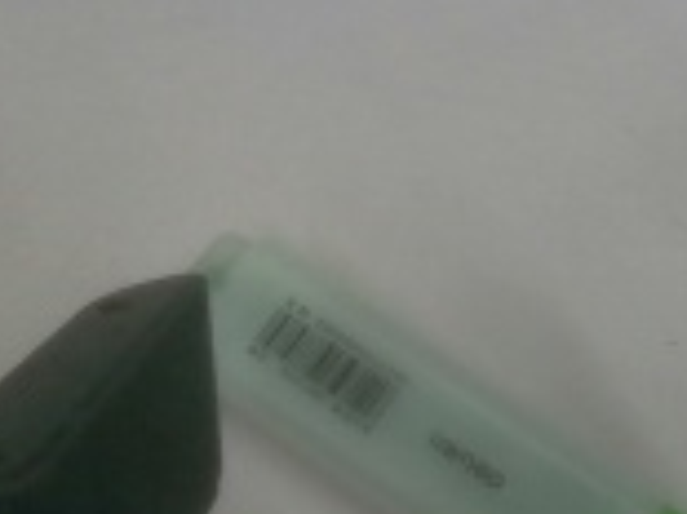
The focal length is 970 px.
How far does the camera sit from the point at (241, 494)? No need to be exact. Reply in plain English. It's roughly 156 millimetres from the lens.
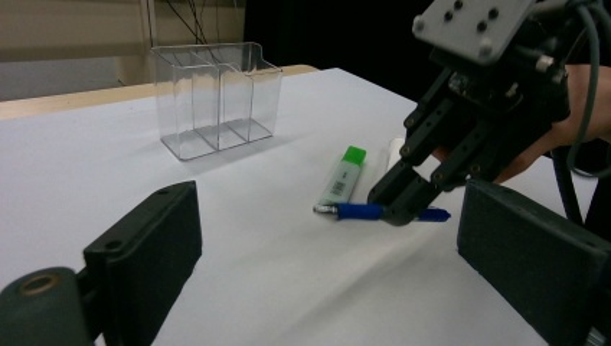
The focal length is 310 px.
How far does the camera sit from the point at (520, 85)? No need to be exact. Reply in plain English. It's roughly 177 millimetres from the lens.
